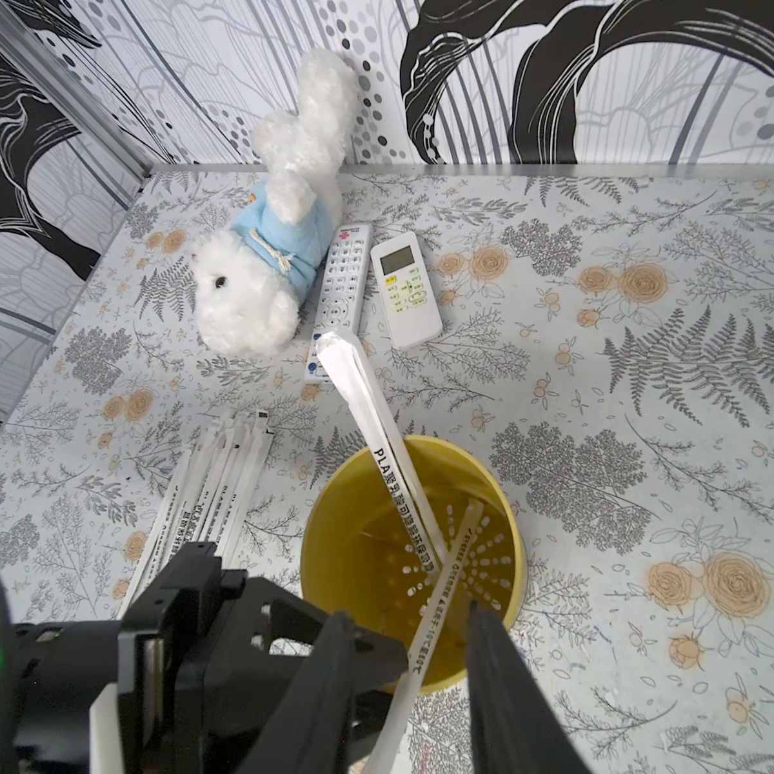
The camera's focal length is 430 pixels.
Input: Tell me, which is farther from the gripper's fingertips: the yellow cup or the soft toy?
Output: The soft toy.
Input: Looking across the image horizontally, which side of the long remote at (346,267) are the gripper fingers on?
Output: Right.
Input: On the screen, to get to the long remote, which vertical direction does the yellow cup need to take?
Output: Up.
